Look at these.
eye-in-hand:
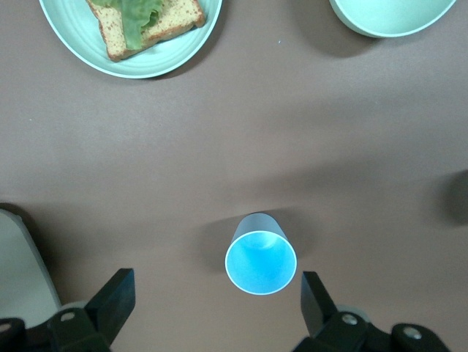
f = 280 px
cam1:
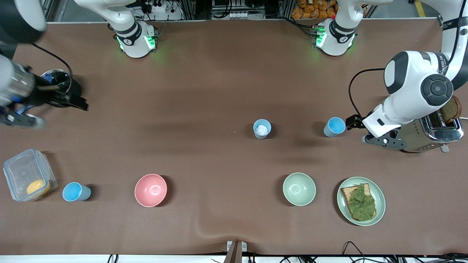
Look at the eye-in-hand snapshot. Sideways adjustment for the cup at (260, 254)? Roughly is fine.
4 cm right
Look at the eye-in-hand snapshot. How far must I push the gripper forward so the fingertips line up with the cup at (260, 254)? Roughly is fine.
21 cm
